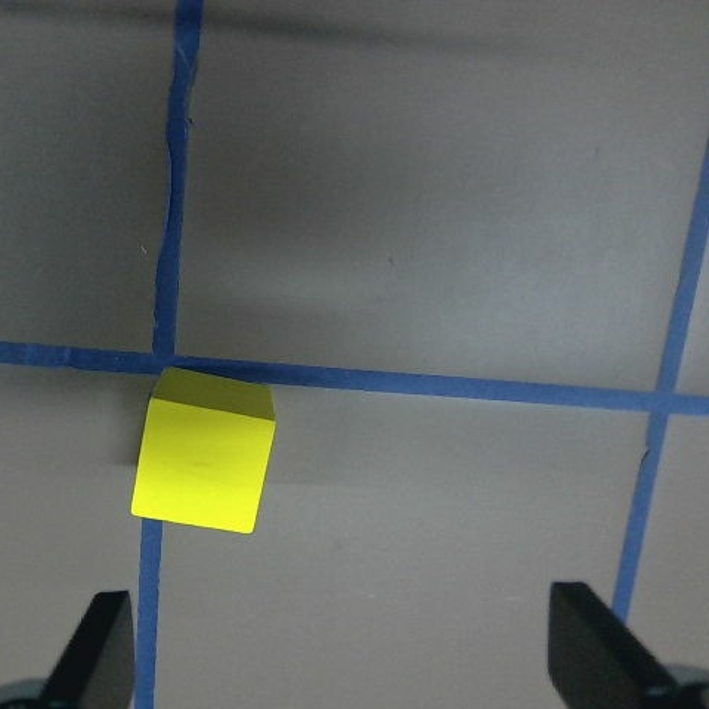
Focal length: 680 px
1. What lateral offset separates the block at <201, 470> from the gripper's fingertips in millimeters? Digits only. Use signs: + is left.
44
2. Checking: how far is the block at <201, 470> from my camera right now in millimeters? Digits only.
261
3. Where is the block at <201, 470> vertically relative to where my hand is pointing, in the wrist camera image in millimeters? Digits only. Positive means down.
-3
